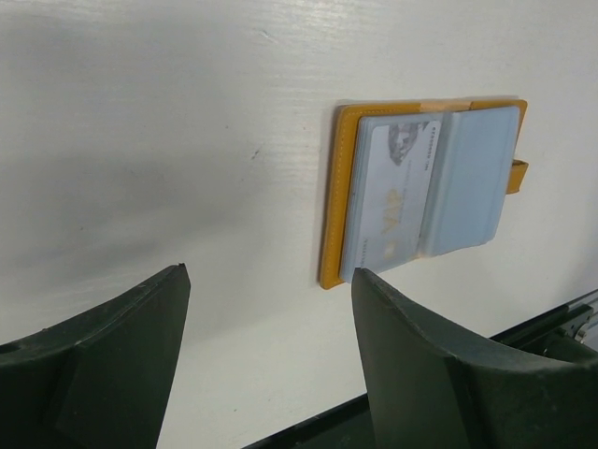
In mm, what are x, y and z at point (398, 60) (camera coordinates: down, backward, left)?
(-84, -211, -51)

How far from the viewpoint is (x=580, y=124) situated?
342 mm

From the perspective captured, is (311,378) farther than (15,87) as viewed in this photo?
Yes

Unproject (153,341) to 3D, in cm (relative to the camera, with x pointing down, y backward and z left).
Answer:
(3.2, -10.8, 4.0)

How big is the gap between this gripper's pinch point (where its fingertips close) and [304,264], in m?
0.080

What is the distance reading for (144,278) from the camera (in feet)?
0.582

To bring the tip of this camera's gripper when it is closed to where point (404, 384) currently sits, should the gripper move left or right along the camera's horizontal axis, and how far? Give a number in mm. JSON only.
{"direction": "right", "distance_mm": 32}

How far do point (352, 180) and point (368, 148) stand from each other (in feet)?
0.061

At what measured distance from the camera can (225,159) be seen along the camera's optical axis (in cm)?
17.8

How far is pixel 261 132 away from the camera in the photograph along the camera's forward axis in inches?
7.21

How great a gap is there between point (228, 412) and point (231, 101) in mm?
180

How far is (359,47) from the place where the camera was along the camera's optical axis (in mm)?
195

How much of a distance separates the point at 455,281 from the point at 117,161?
0.268 m

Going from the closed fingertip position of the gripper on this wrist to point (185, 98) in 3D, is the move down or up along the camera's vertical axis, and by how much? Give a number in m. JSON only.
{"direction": "up", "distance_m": 0.068}

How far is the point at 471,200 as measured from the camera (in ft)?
0.881

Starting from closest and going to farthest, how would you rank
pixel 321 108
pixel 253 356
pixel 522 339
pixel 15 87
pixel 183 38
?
pixel 15 87, pixel 183 38, pixel 321 108, pixel 253 356, pixel 522 339

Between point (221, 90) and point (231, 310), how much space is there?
0.361 feet

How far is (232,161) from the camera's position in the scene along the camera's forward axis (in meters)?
0.180

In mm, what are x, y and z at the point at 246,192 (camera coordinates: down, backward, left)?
(-15, -190, 25)

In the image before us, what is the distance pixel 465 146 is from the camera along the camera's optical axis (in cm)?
24.7

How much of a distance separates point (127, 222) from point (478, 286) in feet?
0.973

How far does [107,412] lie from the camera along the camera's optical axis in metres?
0.081

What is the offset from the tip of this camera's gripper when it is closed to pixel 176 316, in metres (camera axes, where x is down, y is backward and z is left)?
(0.012, 0.018, 0.030)

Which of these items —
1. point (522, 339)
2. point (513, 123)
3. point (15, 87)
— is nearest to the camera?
point (15, 87)

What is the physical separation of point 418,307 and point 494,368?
4.7cm

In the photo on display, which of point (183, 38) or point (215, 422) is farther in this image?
point (215, 422)

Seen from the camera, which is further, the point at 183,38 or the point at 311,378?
the point at 311,378
